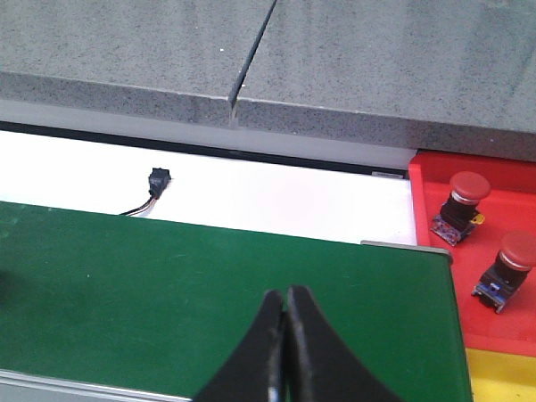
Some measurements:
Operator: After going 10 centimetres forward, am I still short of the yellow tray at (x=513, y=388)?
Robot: yes
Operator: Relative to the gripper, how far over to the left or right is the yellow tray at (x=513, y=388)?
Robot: From here, 18.7 centimetres to the right.
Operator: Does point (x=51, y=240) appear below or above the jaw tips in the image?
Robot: Point (x=51, y=240) appears above the jaw tips in the image.
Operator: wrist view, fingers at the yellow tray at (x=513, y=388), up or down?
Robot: Should be down.
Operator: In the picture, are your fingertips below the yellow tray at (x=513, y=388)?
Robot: No.
